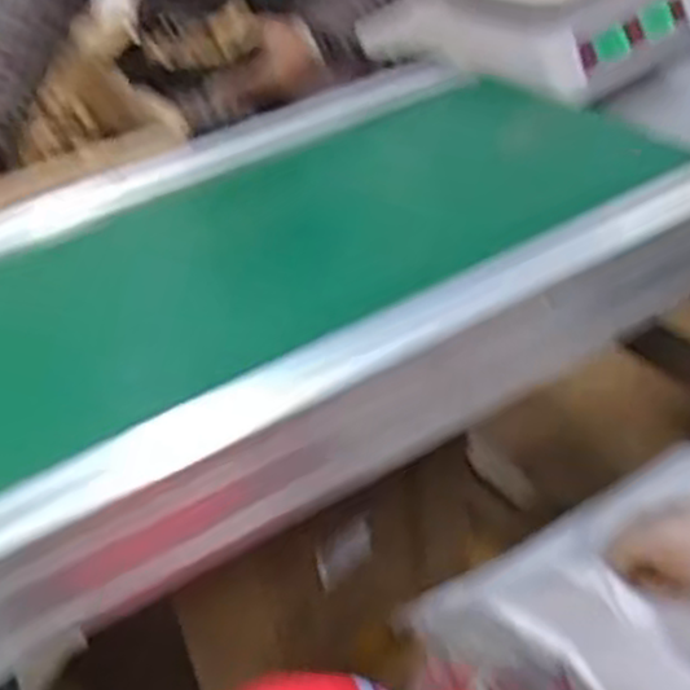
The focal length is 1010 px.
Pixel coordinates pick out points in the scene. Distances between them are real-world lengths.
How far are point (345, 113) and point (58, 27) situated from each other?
53.4cm

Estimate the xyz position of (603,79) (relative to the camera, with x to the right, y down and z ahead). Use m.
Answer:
(0.236, -0.241, 0.924)

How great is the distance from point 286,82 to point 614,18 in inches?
17.10

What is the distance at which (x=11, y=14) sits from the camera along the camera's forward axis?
122.2cm

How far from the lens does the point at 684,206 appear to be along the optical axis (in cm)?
68.6

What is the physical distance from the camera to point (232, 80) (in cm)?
120.3

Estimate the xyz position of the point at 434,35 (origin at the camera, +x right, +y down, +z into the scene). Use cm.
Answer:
(8.4, -28.8, 95.5)

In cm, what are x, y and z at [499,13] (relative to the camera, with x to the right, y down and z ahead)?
(13.8, -29.5, 91.2)

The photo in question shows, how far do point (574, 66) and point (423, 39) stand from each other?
0.149 metres

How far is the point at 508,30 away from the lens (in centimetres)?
91.9

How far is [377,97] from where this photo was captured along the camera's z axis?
0.876m

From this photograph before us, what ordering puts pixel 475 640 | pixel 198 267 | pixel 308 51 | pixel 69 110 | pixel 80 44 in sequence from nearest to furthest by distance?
1. pixel 475 640
2. pixel 198 267
3. pixel 308 51
4. pixel 80 44
5. pixel 69 110

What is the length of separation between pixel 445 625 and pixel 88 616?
1.068 feet

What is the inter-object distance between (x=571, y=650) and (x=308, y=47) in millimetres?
753

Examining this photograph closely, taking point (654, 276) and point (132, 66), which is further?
point (132, 66)

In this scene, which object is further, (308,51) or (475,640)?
(308,51)

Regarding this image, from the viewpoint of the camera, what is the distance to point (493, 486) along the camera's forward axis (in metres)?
1.295

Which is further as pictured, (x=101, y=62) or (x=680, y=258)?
(x=101, y=62)

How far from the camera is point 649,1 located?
93.8 centimetres

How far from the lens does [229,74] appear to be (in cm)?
119.9

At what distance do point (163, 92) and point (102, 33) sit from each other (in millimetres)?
224

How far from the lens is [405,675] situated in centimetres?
111.5

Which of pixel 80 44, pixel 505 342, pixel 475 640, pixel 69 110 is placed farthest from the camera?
pixel 69 110
